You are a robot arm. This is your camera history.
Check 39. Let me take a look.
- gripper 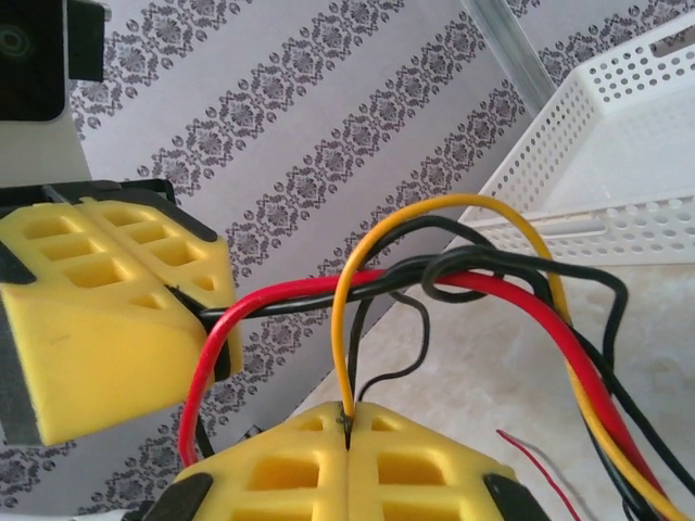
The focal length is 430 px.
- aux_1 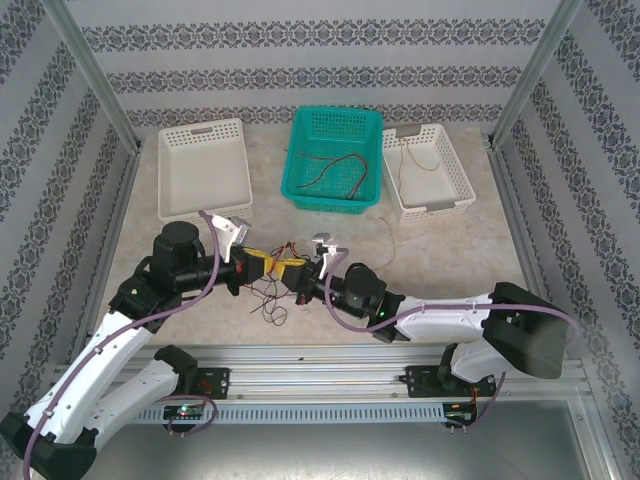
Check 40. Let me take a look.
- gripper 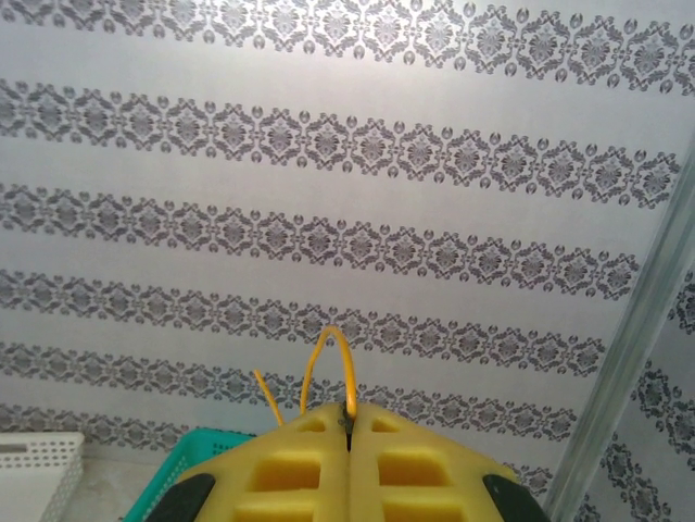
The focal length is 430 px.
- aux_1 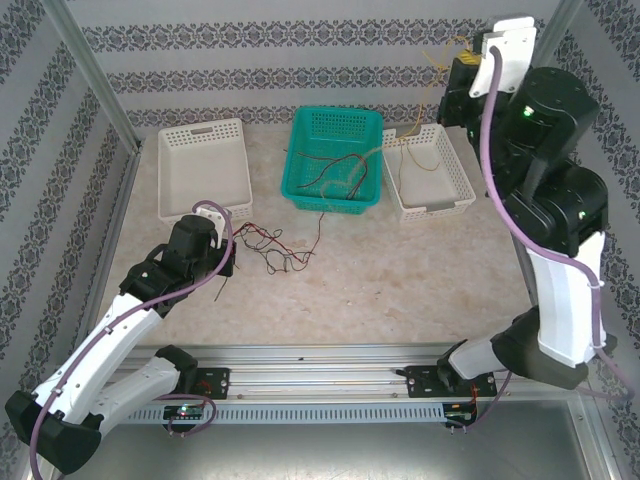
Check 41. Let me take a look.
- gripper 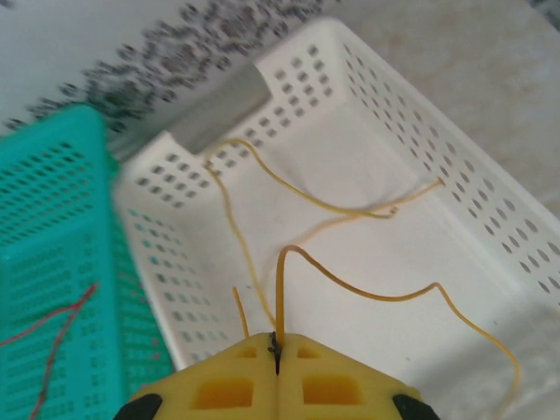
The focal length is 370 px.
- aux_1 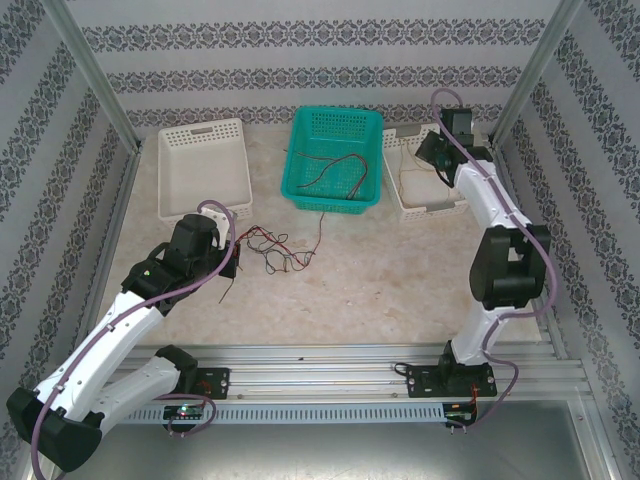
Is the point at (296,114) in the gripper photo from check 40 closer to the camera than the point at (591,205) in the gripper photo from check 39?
nope

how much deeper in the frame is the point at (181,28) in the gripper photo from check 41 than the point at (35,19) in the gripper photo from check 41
0.044 m

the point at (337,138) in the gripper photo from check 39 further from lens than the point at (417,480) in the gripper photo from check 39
yep

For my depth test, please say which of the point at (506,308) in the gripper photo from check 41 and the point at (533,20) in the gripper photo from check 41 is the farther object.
the point at (533,20) in the gripper photo from check 41

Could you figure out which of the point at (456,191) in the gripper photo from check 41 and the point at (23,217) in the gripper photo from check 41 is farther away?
the point at (23,217) in the gripper photo from check 41

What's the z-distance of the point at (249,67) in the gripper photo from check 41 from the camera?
0.267 m

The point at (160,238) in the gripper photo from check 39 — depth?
0.113 m

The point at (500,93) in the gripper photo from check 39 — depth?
0.733 m

